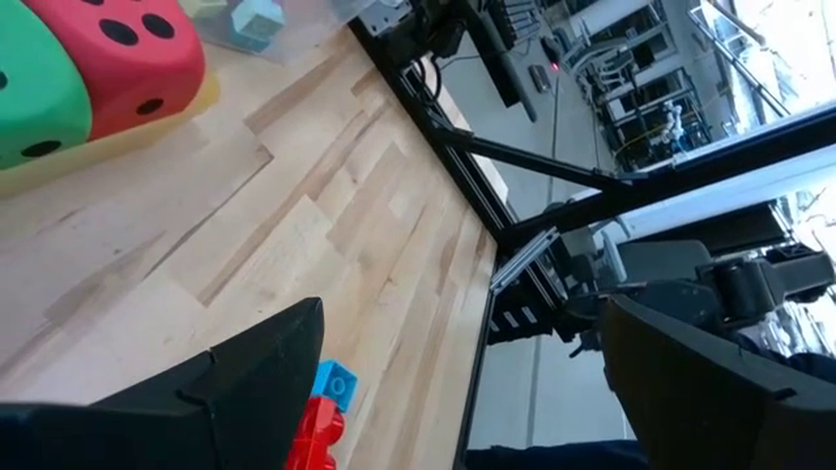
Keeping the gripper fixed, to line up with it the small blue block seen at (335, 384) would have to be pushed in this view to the right.
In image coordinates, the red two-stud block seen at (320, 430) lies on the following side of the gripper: left.
